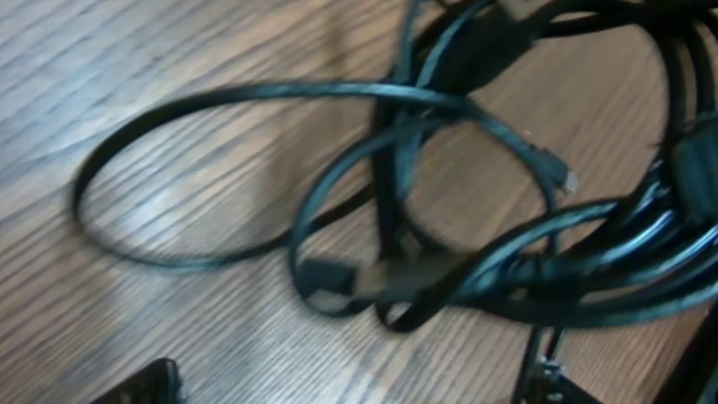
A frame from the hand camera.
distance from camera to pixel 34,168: 201 millimetres
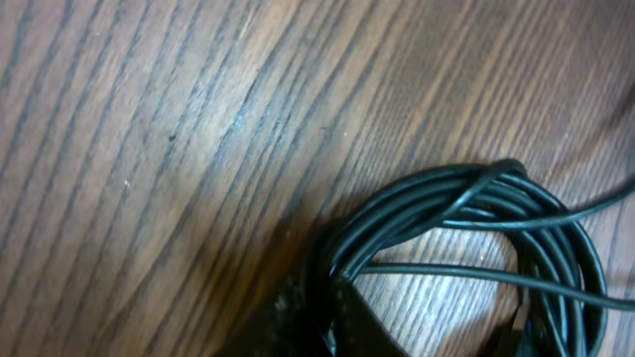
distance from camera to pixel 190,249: 109 millimetres
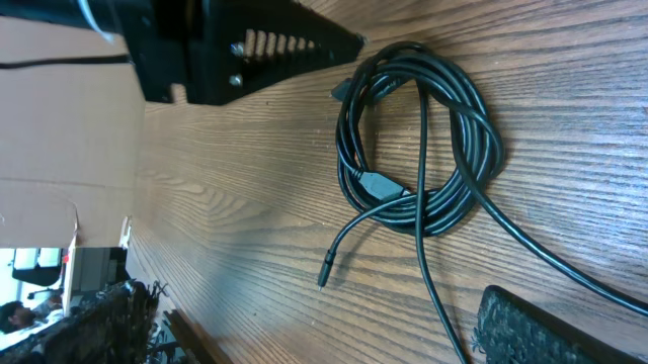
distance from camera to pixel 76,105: 741 millimetres
